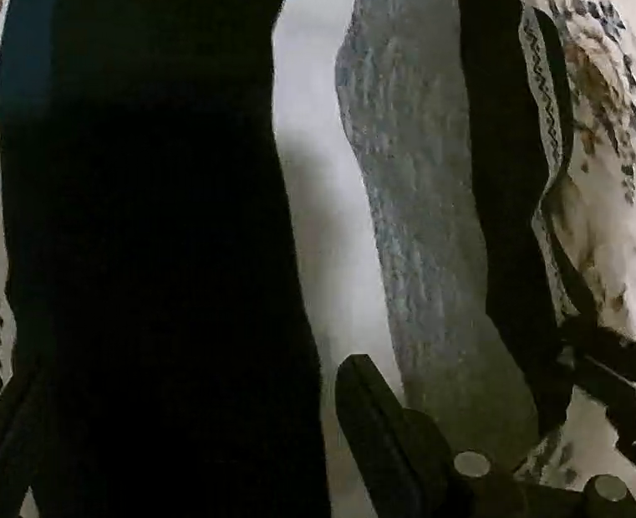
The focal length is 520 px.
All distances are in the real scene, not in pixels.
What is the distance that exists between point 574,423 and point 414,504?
271mm

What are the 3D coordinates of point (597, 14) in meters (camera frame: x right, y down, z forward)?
(0.276, -0.213, 0.389)

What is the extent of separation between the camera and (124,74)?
115mm

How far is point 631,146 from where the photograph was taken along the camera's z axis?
0.382 meters

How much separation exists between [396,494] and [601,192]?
33.7 cm

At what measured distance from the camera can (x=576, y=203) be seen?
0.316 metres

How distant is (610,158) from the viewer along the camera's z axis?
0.356 metres

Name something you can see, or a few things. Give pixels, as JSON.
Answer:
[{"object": "dark folded garment", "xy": [158, 194]}, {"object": "white strip", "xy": [317, 60]}]

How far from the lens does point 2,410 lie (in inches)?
2.99

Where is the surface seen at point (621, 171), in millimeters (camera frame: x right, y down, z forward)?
(255, -64, 364)

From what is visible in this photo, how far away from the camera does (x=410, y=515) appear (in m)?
0.076

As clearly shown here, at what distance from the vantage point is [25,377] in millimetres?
85

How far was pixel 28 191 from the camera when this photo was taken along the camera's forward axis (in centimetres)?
10.9
